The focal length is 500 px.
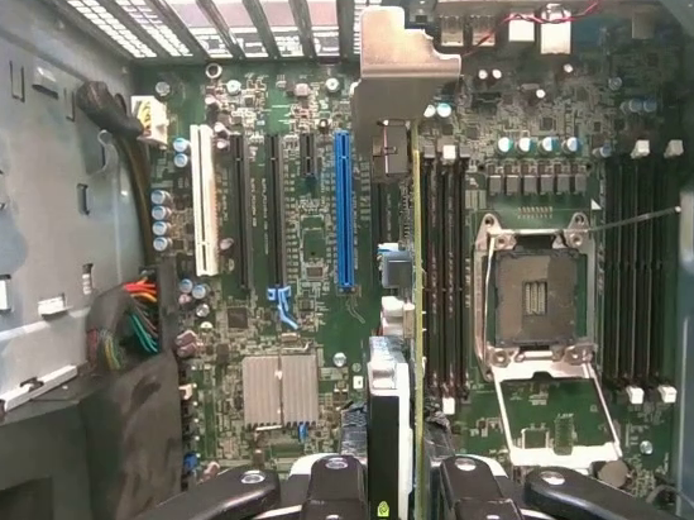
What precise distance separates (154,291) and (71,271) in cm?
5.4

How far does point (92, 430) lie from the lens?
0.651 feet

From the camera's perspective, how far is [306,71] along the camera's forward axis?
29.9 cm

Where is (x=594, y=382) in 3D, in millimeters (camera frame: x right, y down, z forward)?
(153, 76, 297)

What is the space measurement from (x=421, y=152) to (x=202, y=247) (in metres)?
0.139

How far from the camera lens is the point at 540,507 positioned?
0.303ft

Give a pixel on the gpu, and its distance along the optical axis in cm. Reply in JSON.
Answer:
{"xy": [388, 400], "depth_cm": 12.2}

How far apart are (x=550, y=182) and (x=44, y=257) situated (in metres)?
0.266

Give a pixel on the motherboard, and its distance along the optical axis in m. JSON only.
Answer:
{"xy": [298, 248], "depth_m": 0.304}

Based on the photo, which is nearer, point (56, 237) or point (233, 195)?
point (56, 237)

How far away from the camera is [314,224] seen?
303 millimetres

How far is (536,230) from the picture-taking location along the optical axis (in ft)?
0.969

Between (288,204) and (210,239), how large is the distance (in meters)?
0.050

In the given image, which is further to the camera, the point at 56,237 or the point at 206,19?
the point at 206,19

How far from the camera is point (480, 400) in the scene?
306 mm

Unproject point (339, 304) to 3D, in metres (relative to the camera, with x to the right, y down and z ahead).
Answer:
(-0.004, 0.027, 0.305)

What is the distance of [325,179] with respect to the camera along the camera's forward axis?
30.2 centimetres

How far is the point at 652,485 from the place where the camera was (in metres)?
0.308

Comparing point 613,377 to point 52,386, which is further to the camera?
point 613,377
